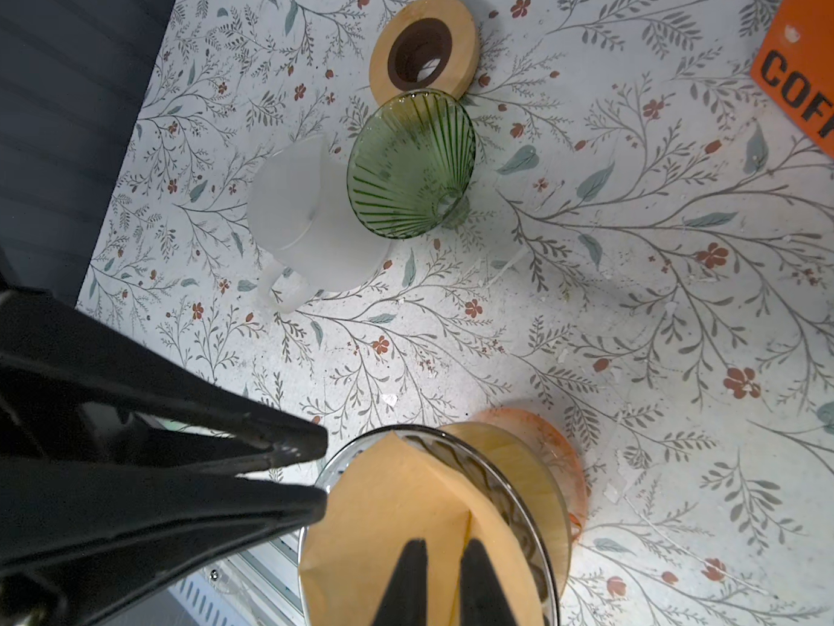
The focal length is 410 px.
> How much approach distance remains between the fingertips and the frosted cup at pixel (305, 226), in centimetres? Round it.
About 23 cm, forward only.
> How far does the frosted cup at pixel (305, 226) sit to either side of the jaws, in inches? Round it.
That's 4 in to the left.
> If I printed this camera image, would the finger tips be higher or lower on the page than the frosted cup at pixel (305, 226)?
The finger tips are lower in the camera image.
